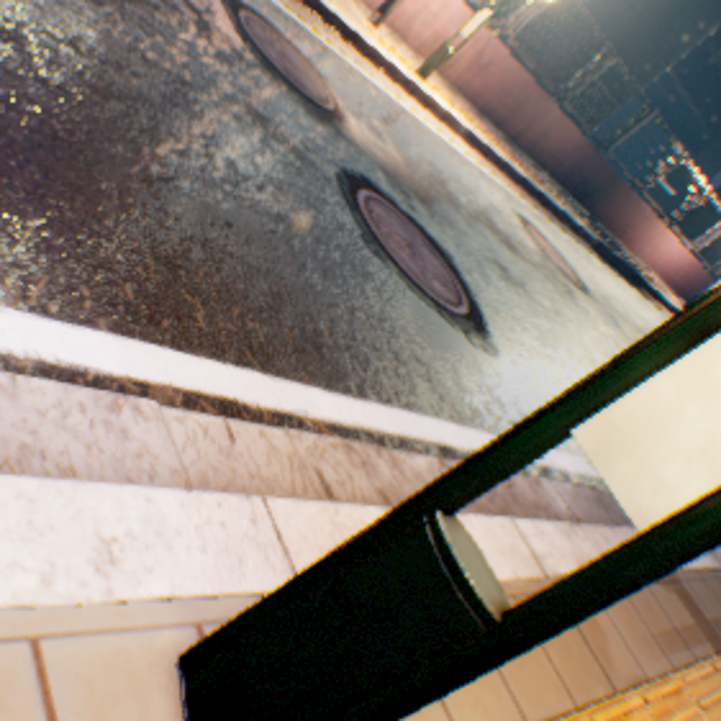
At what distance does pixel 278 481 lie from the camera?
2.33 meters

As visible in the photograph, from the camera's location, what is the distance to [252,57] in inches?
213

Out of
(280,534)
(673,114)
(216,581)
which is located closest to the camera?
(216,581)

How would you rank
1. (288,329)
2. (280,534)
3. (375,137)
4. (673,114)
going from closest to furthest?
(280,534), (288,329), (375,137), (673,114)

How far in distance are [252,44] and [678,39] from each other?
50.6ft

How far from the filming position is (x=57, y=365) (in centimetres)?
188

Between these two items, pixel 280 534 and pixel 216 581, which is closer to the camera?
pixel 216 581

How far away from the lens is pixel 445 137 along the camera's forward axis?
1068 centimetres

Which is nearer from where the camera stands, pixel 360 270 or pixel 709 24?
pixel 360 270

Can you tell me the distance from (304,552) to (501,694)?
684 mm

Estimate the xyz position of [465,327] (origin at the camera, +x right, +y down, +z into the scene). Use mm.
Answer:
(597, -226, 5136)

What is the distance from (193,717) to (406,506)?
0.48 m

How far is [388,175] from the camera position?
6.33 m

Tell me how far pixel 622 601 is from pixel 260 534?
2058mm

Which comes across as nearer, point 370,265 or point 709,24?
point 370,265

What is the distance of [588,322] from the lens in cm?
944

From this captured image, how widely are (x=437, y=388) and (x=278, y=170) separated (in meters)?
1.39

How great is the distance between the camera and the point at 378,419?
126 inches

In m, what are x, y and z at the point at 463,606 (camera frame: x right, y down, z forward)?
(0.12, 0.31, 1.10)

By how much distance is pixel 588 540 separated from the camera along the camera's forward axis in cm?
353

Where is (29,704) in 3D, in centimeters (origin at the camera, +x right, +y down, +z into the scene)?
(-45, 46, 109)

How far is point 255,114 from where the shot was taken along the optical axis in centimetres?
458

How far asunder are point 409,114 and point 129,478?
8.39 metres
